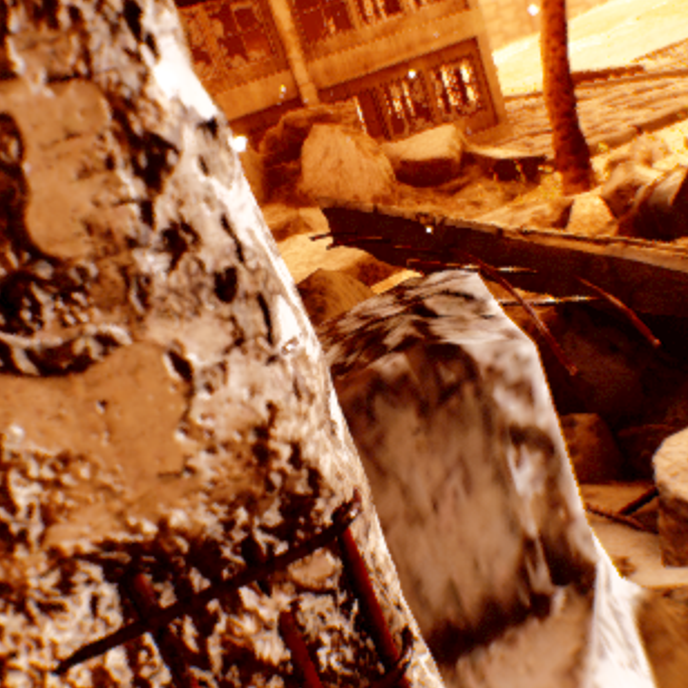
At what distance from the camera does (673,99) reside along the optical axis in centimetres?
1612

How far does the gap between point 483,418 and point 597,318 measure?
11.1ft

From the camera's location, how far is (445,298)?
1998 mm

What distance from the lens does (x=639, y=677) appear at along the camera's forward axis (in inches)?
63.7

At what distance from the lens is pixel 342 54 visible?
57.4ft

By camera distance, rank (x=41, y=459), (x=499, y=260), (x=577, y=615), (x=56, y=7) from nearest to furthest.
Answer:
(x=56, y=7), (x=41, y=459), (x=577, y=615), (x=499, y=260)

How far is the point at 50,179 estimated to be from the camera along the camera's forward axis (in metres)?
0.63

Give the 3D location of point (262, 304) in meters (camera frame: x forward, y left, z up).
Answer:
(0.75, 0.08, 0.04)

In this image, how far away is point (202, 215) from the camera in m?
0.70

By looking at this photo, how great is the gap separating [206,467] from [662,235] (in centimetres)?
543

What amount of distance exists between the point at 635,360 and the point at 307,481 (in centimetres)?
418

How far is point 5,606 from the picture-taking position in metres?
0.74

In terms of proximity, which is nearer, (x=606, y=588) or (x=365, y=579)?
(x=365, y=579)

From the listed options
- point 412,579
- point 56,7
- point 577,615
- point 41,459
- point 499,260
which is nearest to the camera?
point 56,7

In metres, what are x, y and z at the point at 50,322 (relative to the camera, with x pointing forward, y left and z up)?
(0.67, 0.27, 0.02)

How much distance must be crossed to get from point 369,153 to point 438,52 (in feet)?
24.3

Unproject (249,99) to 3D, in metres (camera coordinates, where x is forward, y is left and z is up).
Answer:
(17.19, 2.31, 6.02)

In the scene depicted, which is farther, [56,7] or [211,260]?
[211,260]

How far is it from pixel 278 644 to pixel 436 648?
3.12ft

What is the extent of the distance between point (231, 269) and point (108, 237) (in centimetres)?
12

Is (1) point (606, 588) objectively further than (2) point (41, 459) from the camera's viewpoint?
Yes

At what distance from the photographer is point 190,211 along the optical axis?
689mm

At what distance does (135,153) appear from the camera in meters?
0.64
